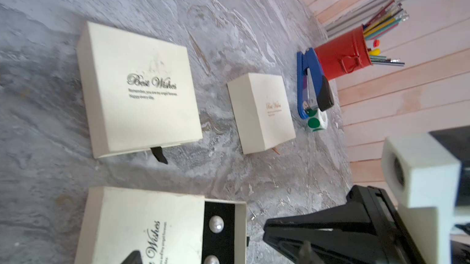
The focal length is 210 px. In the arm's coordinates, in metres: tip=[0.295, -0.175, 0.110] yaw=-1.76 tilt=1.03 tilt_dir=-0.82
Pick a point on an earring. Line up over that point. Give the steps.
Earring: at (216, 221)
Spot straight below the gripper: (157, 241)
Gap right in the picture ≈ 0.062 m
Gap up in the picture ≈ 0.009 m
Picture right, in the arm's axes = (cos(yaw), sin(yaw)) = (cos(-1.76), sin(-1.76)) = (-0.188, -0.982)
Picture up, in the arm's axes = (-sin(yaw), cos(yaw)) = (0.982, -0.188)
Move = gap right · picture right + gap up · picture up = 0.062 · (-0.188, -0.982) + 0.009 · (0.982, -0.188) = (-0.003, -0.063) m
New position = tip + move = (0.295, -0.175) + (-0.003, -0.063) = (0.292, -0.238) m
Length of the move = √((-0.003)² + (-0.063)²) = 0.063 m
Already lined up (within 0.02 m)? 0.063 ≥ 0.02, so no
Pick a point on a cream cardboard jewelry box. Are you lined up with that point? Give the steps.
Cream cardboard jewelry box: at (137, 81)
Spot straight below the gripper: (157, 241)
Gap right in the picture ≈ -0.026 m
Gap up in the picture ≈ 0.100 m
Picture right, in the arm's axes = (cos(yaw), sin(yaw)) = (cos(-1.76), sin(-1.76)) = (-0.188, -0.982)
Picture up, in the arm's axes = (-sin(yaw), cos(yaw)) = (0.982, -0.188)
Move = gap right · picture right + gap up · picture up = -0.026 · (-0.188, -0.982) + 0.100 · (0.982, -0.188) = (0.103, 0.007) m
New position = tip + move = (0.295, -0.175) + (0.103, 0.007) = (0.398, -0.168) m
Length of the move = √(0.103² + 0.007²) = 0.103 m
Lined up (within 0.02 m)? 0.103 ≥ 0.02, so no
